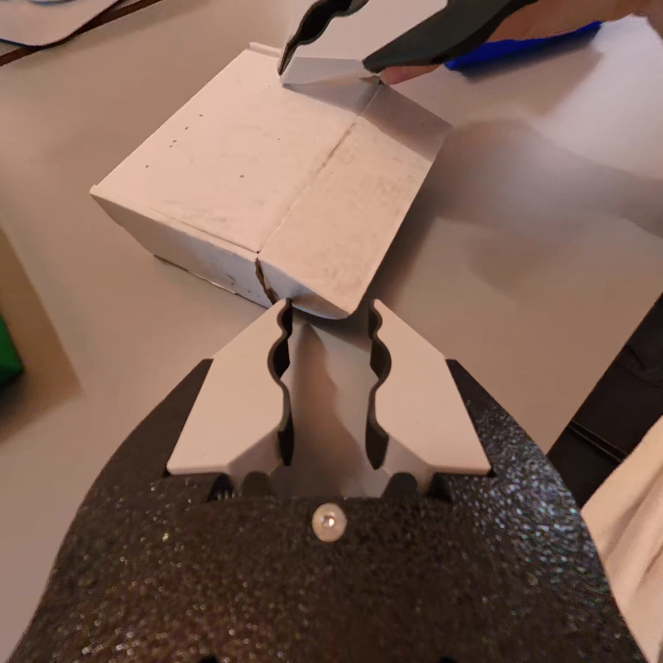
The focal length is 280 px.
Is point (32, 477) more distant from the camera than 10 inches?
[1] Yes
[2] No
2
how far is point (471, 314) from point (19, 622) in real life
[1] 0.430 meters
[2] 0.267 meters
2
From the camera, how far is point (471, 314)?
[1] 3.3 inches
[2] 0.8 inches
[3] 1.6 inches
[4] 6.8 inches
4
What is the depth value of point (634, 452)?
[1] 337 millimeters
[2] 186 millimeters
2
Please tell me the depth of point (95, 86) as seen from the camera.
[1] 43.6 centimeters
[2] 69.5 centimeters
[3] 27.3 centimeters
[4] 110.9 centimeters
3
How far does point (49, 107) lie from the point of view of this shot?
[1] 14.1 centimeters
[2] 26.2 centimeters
2
